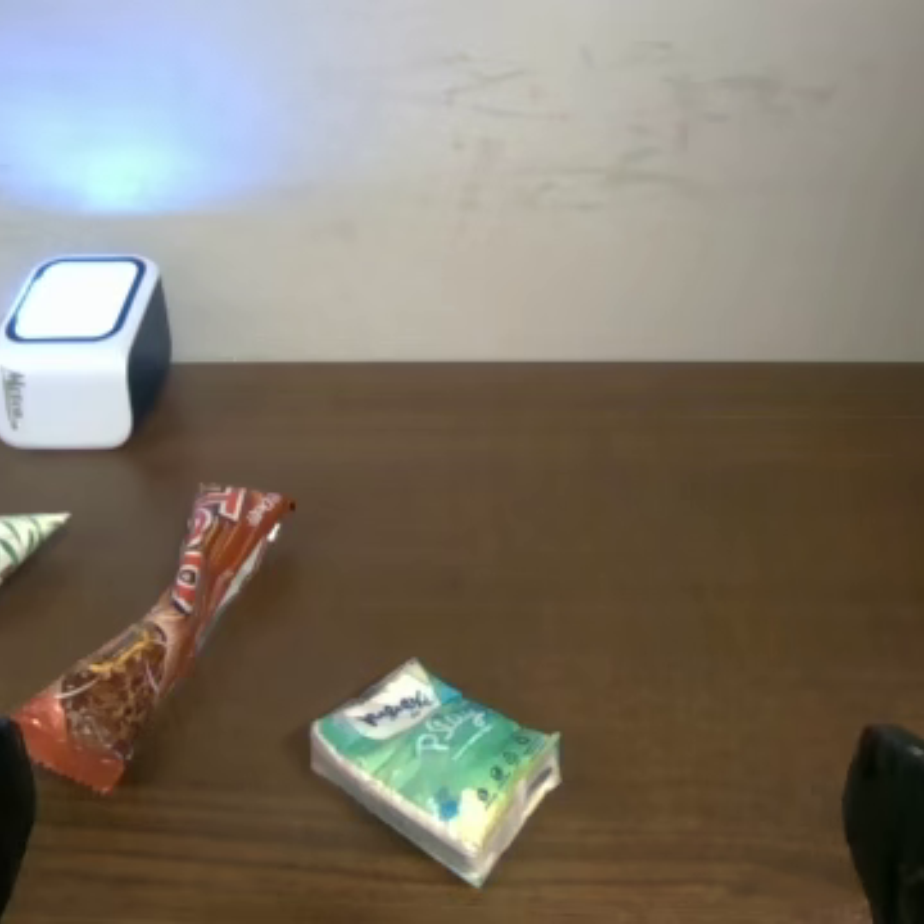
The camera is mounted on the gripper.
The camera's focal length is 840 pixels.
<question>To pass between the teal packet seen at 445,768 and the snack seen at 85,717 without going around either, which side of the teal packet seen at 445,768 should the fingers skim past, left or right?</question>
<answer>left</answer>
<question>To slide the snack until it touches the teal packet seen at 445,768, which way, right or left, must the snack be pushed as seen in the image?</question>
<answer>right</answer>
